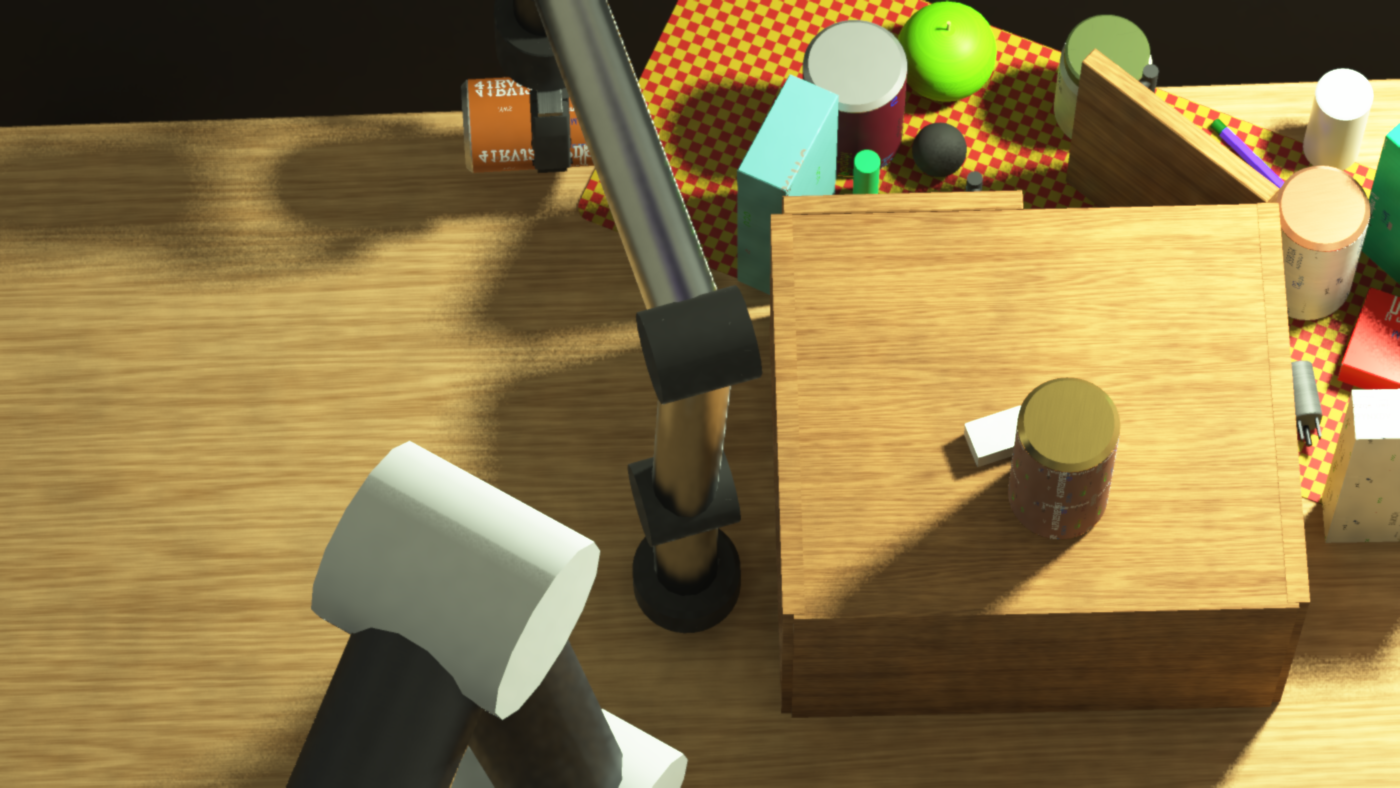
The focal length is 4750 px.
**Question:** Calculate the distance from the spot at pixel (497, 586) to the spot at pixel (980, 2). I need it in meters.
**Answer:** 1.62

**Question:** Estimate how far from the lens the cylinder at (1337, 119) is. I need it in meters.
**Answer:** 3.37

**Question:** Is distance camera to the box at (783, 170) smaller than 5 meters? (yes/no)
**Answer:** yes

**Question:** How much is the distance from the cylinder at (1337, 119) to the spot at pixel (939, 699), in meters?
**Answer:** 0.51

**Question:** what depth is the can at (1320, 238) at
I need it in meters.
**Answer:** 3.29

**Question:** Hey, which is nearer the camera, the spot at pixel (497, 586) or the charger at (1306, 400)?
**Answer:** spot at pixel (497, 586)

